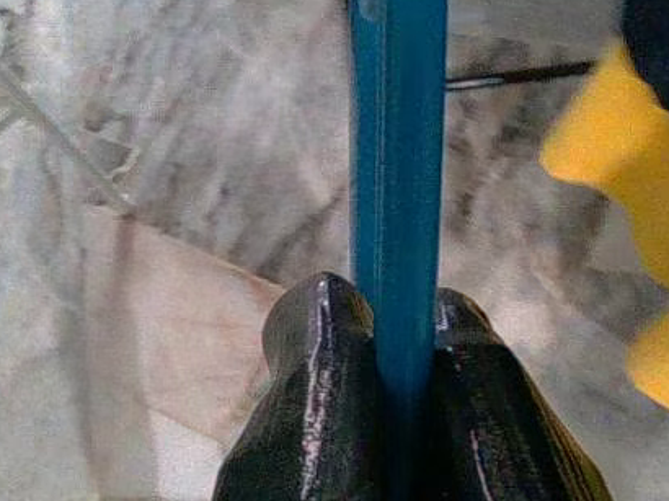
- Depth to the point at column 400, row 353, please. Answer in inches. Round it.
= 3
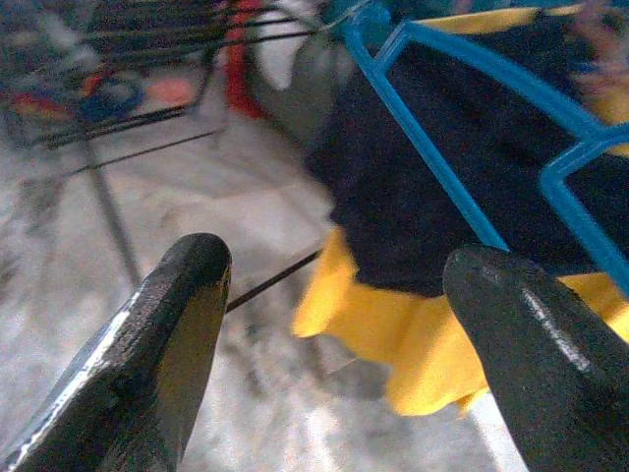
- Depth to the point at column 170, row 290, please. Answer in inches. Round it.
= 3
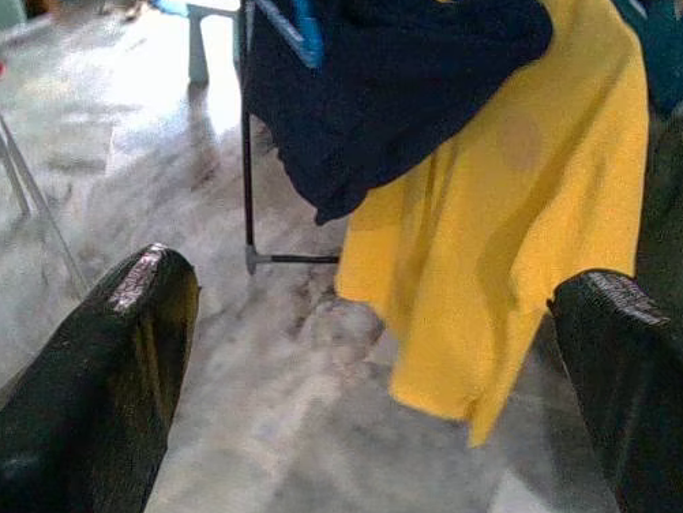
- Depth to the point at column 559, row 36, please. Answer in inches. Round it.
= 18
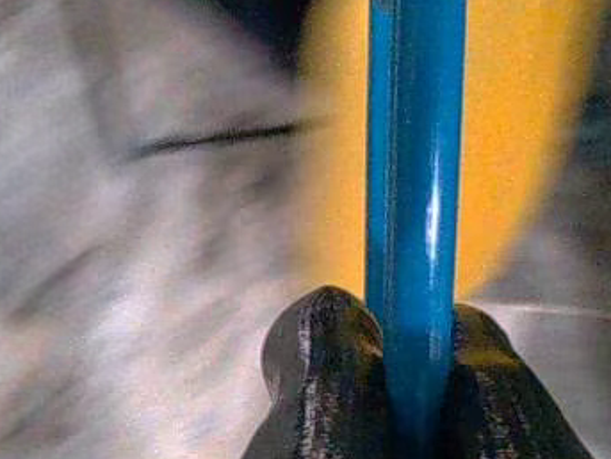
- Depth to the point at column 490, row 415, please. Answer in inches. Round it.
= 3
